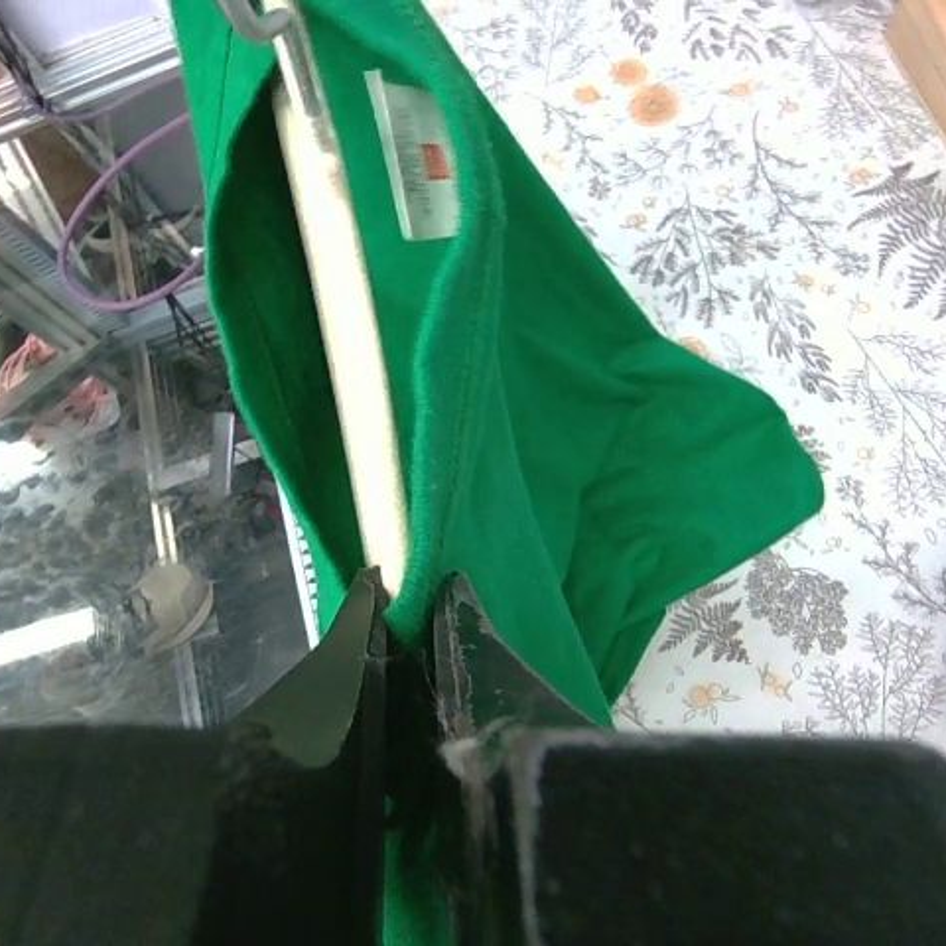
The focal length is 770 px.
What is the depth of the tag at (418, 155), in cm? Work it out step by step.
True size ~ 3.2 cm
Endpoints: (402, 85), (438, 237)
Size in pixels = sqrt((438 - 402)**2 + (237 - 85)**2) = 156 px
Distance = focal length * true size / size in pixels = 770 * 3.2 / 156 = 15.8 cm
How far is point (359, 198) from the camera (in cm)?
15.6
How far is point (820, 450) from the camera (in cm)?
51.2
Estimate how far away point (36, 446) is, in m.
0.65
